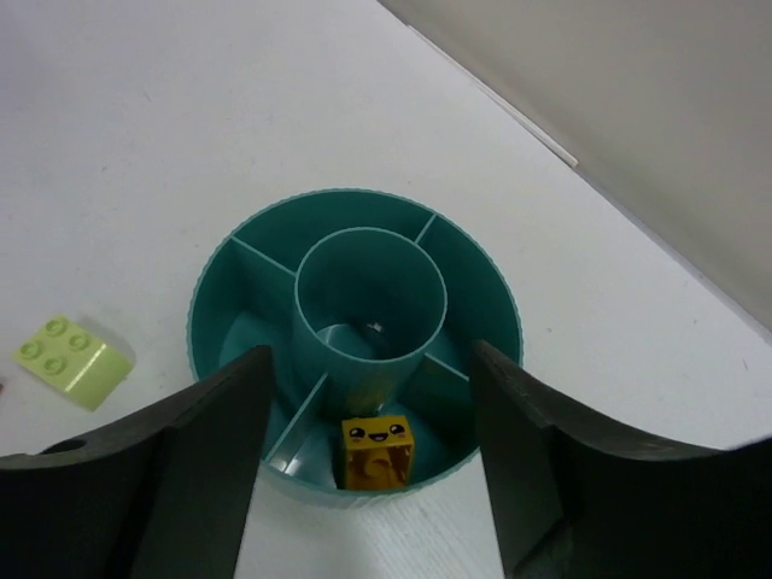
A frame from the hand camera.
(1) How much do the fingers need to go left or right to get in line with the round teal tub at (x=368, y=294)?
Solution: 0.5 cm to the left
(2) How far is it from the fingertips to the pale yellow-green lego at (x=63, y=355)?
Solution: 20.2 cm
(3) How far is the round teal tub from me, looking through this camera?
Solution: 25.2 cm
